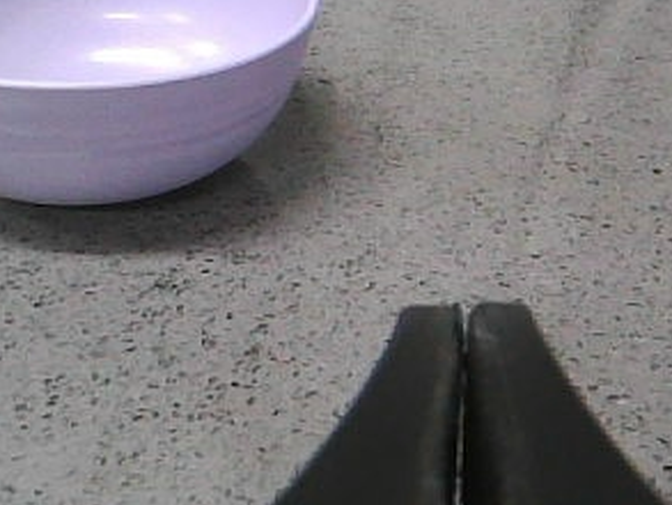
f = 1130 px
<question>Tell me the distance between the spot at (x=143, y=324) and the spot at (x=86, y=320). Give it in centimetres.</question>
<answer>~1.4 cm</answer>
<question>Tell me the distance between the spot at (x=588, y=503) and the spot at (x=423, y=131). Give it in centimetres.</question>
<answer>~32.2 cm</answer>
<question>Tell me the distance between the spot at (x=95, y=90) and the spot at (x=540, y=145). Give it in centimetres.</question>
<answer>~16.9 cm</answer>
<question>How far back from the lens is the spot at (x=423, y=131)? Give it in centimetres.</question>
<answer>It's about 39.9 cm away.</answer>
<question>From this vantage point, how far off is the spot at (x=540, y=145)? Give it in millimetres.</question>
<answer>396 mm, roughly.</answer>
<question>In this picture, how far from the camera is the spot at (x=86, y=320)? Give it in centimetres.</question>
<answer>Roughly 30.6 cm.</answer>
